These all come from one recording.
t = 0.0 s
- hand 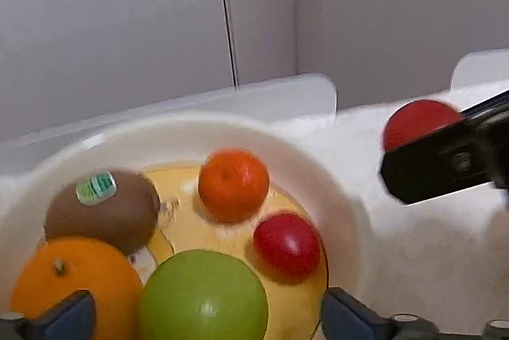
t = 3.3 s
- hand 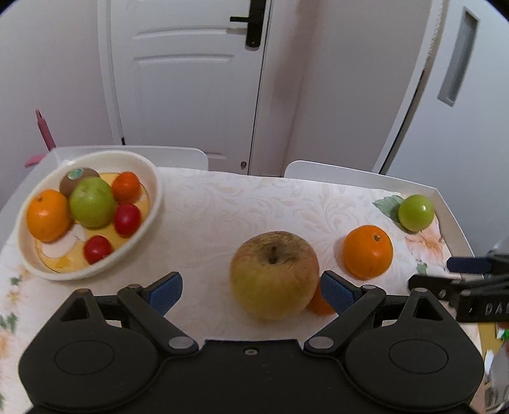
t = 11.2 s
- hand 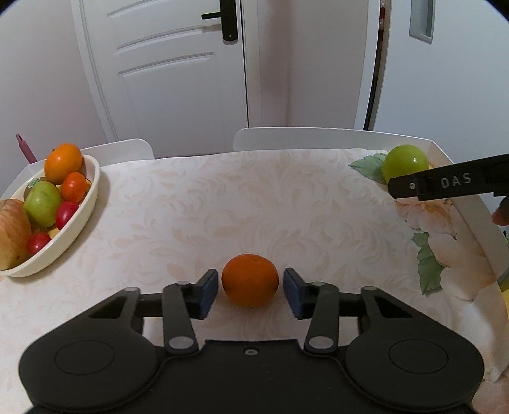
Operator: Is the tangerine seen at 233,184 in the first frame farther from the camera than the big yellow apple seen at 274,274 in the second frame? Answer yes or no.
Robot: yes
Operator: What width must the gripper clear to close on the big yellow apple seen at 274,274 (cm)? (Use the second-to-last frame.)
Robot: about 6.7 centimetres
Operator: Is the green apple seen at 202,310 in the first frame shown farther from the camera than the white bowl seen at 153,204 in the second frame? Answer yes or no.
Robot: no
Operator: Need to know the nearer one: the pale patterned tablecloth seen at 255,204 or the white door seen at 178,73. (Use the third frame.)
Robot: the pale patterned tablecloth
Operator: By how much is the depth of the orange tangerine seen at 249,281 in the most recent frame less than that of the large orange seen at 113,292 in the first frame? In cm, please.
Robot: 4.2 centimetres
